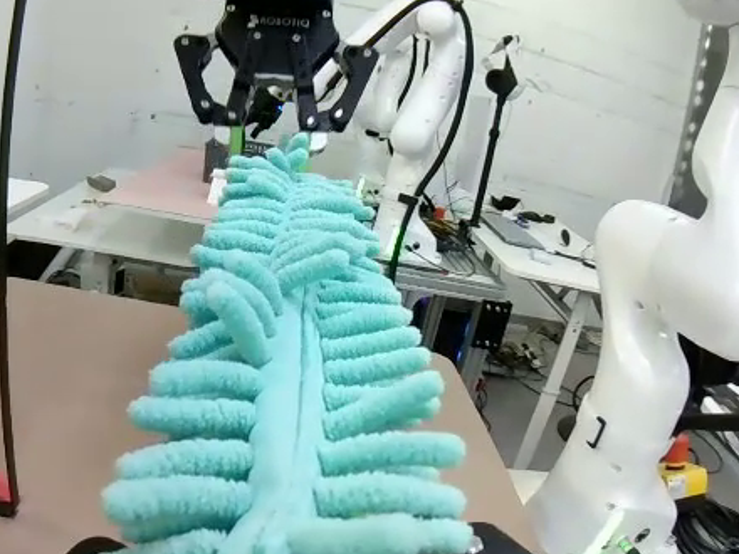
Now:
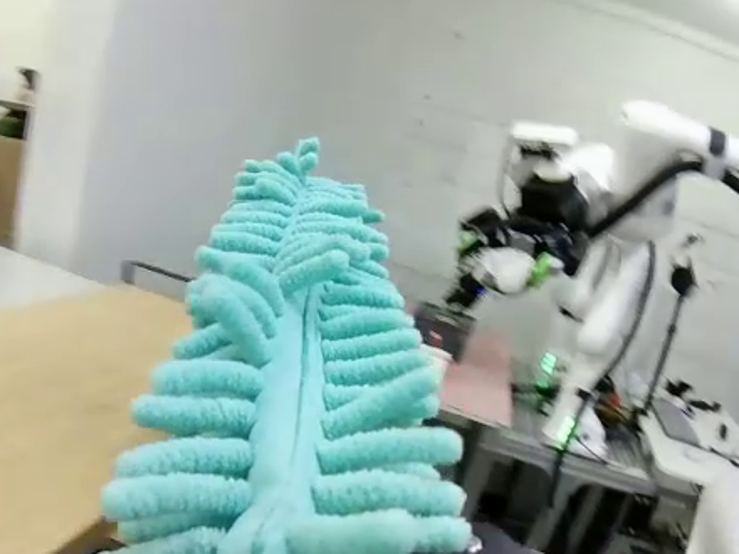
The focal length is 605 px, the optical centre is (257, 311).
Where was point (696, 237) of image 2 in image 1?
[512, 37]
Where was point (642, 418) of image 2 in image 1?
[473, 230]
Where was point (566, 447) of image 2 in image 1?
[396, 258]
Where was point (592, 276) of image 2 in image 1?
[396, 89]
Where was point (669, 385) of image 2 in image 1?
[494, 200]
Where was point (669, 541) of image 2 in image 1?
[518, 363]
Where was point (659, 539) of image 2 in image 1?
[508, 363]
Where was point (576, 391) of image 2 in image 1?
[398, 198]
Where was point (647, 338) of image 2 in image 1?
[466, 147]
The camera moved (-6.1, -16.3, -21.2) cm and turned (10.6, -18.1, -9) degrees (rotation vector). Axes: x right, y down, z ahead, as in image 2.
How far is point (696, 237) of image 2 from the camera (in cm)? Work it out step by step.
In image 1: (512, 37)
Lens distortion: too large to triangulate
Depth by eye: about 169.8 cm
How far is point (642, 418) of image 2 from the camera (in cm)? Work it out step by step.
In image 1: (473, 230)
Lens distortion: too large to triangulate
Depth by eye: about 183.9 cm
